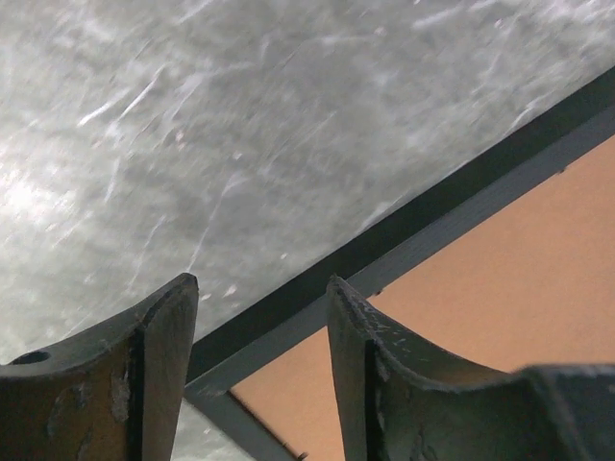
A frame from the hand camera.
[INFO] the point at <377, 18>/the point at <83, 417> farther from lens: the point at <377, 18>
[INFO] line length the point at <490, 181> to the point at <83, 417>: 22 centimeters
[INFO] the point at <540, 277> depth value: 27 centimeters
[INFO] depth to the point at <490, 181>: 23 centimeters
